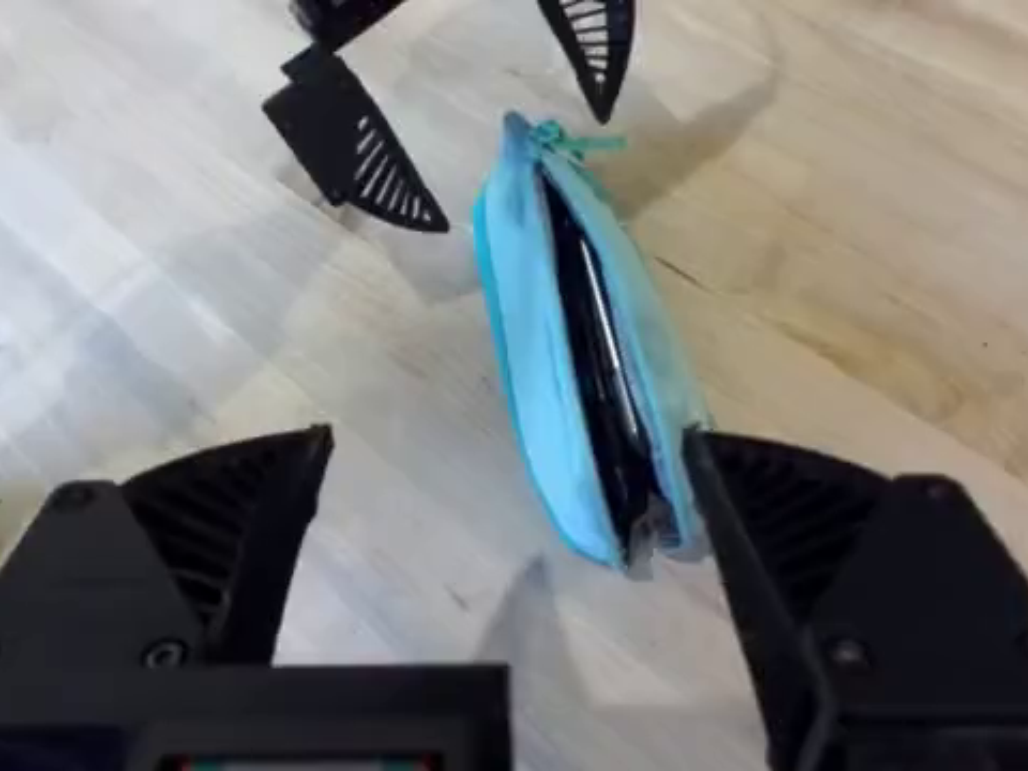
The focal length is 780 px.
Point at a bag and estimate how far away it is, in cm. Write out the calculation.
Position in the image: (602, 388)
Endpoints: (503, 125), (654, 540)
Span in pixels = √((654 - 503)² + (540 - 125)²) = 442 px
Physical span ≈ 21.1 cm
Depth = focal length · physical span / span in pixels = 780 · 21.1 / 442 = 37.2 cm
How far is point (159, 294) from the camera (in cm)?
49.6
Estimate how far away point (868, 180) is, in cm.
42.8
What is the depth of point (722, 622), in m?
0.369
